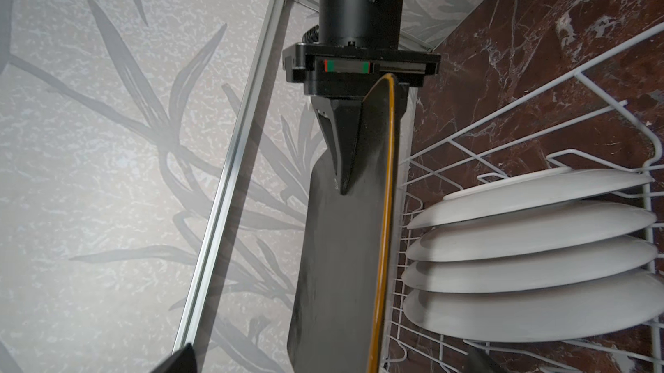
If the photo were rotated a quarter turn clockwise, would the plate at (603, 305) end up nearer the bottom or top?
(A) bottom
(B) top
(A)
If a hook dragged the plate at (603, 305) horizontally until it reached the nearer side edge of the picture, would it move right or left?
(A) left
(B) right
(B)
